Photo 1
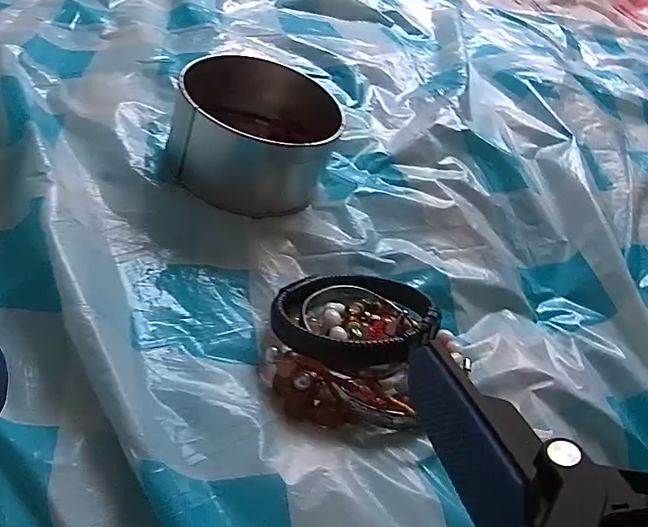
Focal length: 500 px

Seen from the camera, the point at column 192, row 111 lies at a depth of 0.243 m.
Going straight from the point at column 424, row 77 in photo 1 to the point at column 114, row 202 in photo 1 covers 0.304 m.
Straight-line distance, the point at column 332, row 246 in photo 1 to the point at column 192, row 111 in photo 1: 0.105 m.
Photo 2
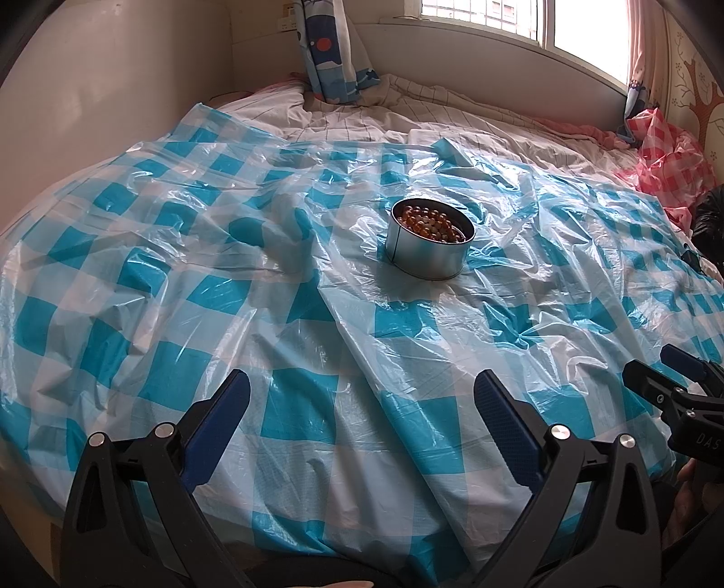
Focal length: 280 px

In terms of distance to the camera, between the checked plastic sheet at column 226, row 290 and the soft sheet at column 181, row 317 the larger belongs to the checked plastic sheet.
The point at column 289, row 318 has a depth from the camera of 0.251 m.
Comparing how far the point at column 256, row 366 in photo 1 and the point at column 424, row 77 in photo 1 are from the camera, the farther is the point at column 424, row 77 in photo 1.
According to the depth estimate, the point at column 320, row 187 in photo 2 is 0.439 m from the camera.
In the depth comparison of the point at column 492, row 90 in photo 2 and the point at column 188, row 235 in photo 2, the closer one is the point at column 188, row 235 in photo 2.
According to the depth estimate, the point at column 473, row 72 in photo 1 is 0.453 m from the camera.
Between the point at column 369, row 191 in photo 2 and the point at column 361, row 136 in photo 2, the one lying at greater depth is the point at column 361, row 136 in photo 2.
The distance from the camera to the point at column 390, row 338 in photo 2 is 0.223 m.
